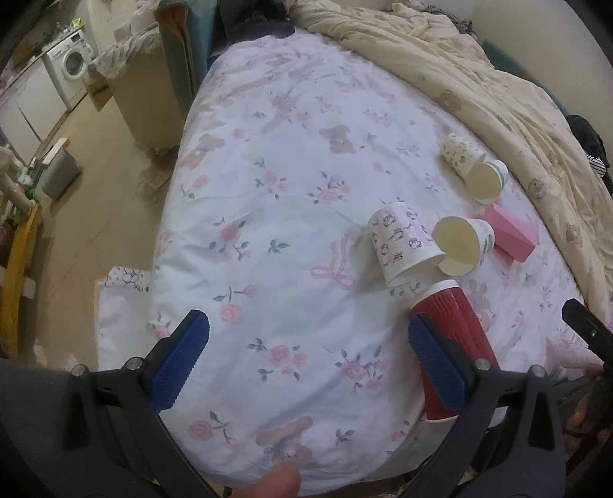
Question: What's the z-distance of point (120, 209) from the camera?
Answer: 74.4 centimetres.

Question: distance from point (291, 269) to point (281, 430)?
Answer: ~15.7 centimetres

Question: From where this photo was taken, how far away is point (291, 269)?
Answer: Point (291, 269) sits about 23.5 centimetres away.

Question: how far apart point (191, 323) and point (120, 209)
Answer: ~99.3 centimetres

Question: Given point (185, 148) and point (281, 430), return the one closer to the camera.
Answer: It's point (281, 430).

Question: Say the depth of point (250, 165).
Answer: It's roughly 27.4 centimetres from the lens.

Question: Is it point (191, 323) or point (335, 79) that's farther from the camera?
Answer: Point (335, 79) is further away.

